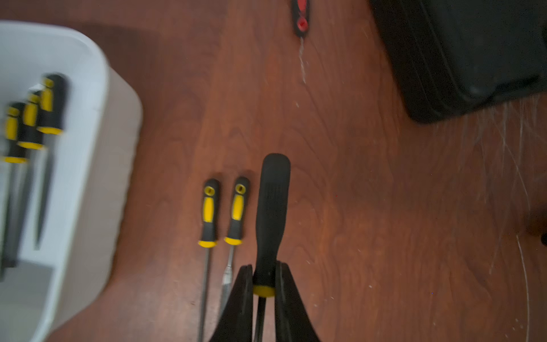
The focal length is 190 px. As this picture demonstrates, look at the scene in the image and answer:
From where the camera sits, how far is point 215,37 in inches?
9.04

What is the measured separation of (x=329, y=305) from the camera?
18.5 centimetres

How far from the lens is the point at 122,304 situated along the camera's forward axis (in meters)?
0.19

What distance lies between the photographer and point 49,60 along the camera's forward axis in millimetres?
201

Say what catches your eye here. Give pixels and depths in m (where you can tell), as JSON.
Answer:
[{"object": "file", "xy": [272, 207], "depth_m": 0.087}, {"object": "table", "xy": [369, 207], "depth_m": 0.196}, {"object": "storage box", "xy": [102, 74]}]

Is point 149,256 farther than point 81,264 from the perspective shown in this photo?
Yes

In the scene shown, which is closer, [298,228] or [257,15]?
[298,228]

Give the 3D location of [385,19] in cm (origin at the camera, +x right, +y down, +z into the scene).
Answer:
(12.6, -14.9, 20.4)

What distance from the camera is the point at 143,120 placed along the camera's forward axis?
218mm

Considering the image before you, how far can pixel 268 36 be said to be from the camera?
227mm

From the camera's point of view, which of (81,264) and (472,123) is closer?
(81,264)

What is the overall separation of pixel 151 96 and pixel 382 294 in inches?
12.29

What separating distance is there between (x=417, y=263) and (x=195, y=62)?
1.021ft

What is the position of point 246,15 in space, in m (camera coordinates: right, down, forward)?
(-0.025, -0.173, 0.232)

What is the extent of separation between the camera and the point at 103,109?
15.8 centimetres

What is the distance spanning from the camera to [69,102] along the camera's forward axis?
0.22 metres

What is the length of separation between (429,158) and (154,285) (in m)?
0.31

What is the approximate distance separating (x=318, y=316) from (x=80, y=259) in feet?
0.71
